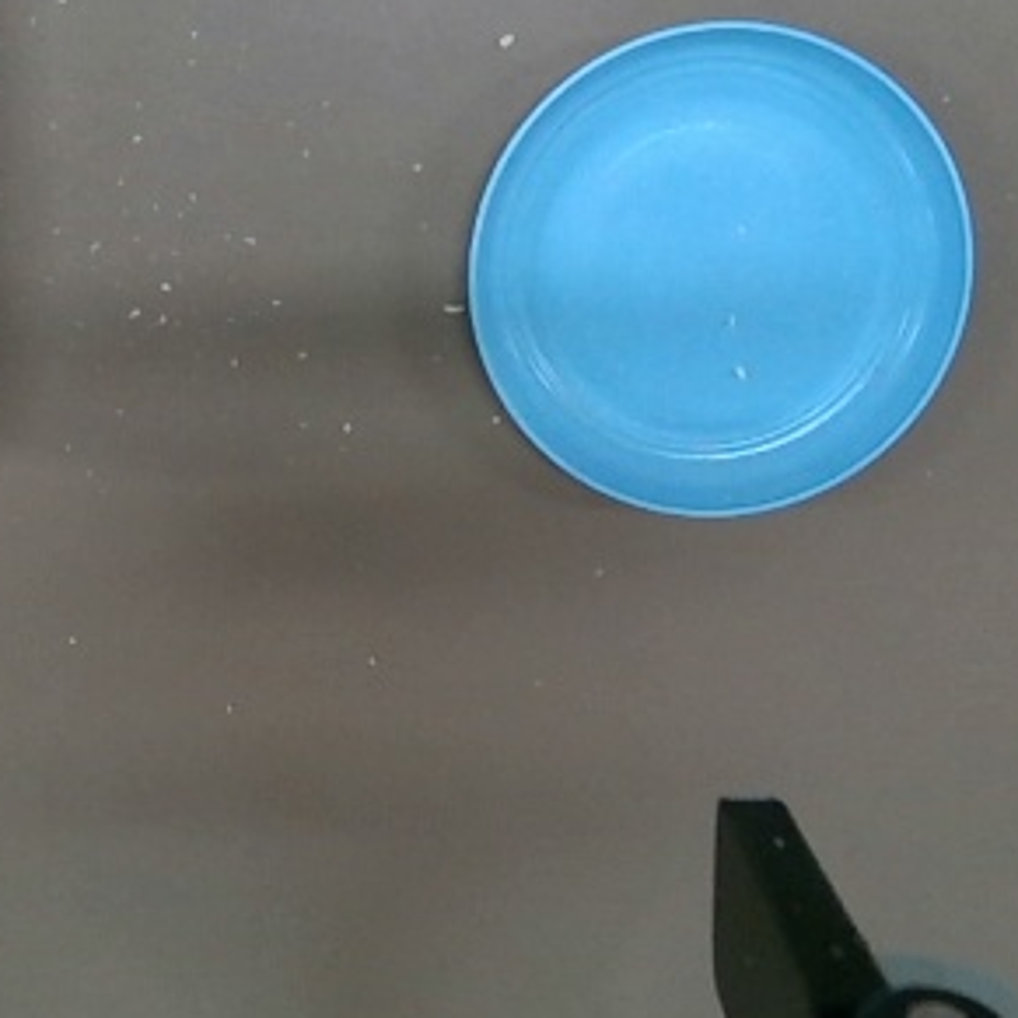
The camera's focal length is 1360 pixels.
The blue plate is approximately 7.8 in in width.
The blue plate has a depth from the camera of 21.6 in.
